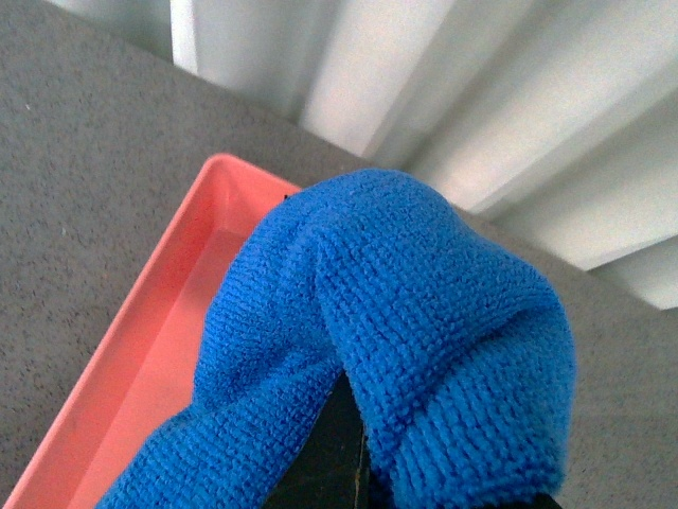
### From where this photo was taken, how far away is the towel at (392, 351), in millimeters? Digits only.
69

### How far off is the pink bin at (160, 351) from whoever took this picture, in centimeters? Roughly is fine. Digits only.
33

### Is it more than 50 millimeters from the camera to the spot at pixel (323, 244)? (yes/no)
Yes

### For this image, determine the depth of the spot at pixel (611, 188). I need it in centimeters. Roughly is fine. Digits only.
41

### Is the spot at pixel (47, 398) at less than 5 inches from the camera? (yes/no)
No

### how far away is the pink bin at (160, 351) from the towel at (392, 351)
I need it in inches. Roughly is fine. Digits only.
12

